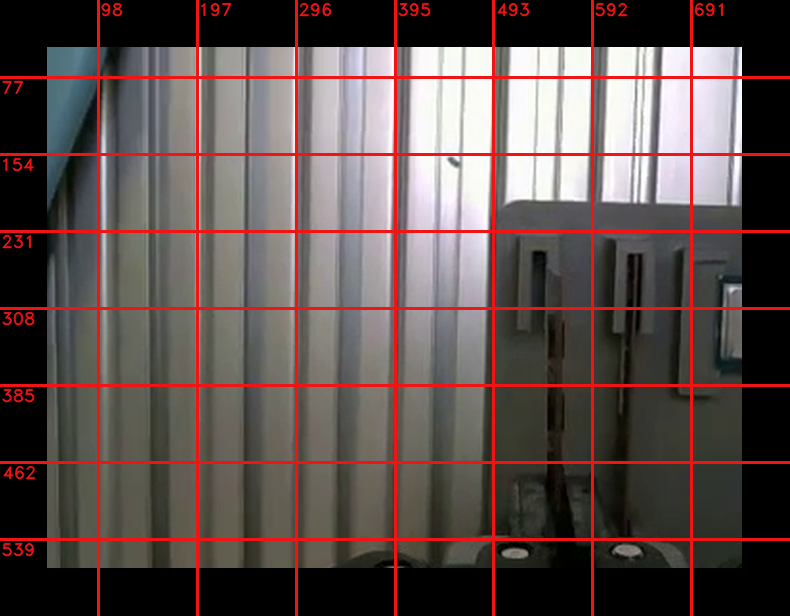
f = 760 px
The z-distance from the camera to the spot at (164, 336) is 13.1 in.
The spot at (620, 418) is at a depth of 11.7 in.
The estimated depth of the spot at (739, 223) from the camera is 11.2 in.
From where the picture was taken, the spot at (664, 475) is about 11.7 in away.
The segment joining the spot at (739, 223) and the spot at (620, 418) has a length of 3.6 in.
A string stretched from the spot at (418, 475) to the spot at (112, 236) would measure 6.4 in.
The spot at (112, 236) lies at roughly 13.0 in from the camera.
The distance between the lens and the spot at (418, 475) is 12.6 in.
